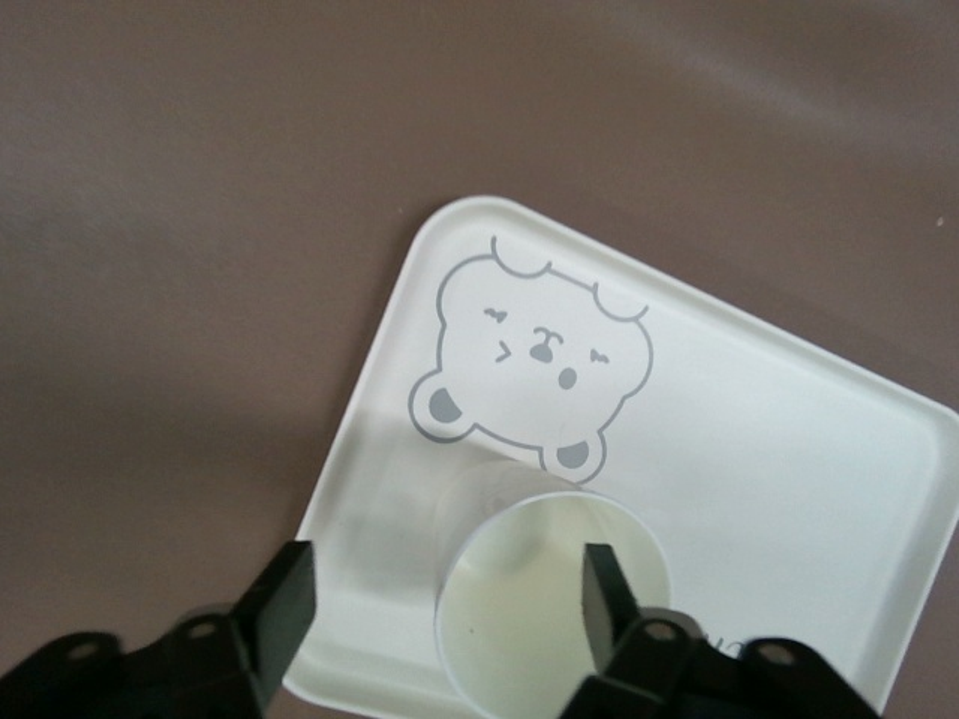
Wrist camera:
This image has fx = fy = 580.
The range from the camera to the tray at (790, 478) is 28.1 centimeters.
The side offset from the fingertips to the tray works out to 15.9 centimeters to the right.
